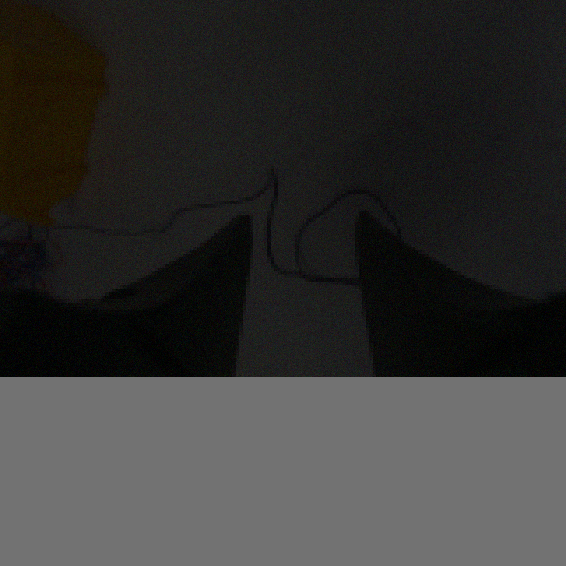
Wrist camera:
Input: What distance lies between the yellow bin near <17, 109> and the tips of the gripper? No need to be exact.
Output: 10 inches
